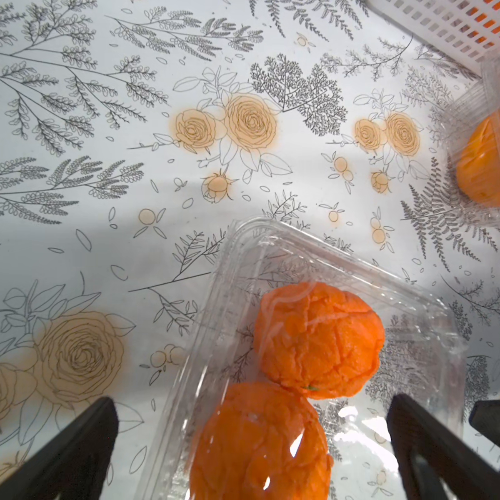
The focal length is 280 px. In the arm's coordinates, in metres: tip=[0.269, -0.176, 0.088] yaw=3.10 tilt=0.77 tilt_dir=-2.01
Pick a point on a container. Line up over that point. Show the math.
Container: at (274, 256)
Spot straight below the gripper: (205, 371)
Gap right in the image ≈ 0.044 m
Gap up in the image ≈ 0.066 m
Image right, in the arm's axes = (cos(yaw), sin(yaw)) = (cos(3.10), sin(3.10)) = (-0.999, 0.042)
Image up, in the arm's axes = (-sin(yaw), cos(yaw)) = (-0.042, -0.999)
Move = gap right · image right + gap up · image up = 0.044 · (-0.999, 0.042) + 0.066 · (-0.042, -0.999) = (-0.047, -0.064) m
New position = tip + move = (0.269, -0.176) + (-0.047, -0.064) = (0.222, -0.240) m
Distance to move = √((-0.047)² + (-0.064)²) = 0.079 m
Lined up already (within 0.02 m)? 0.079 ≥ 0.02, so no
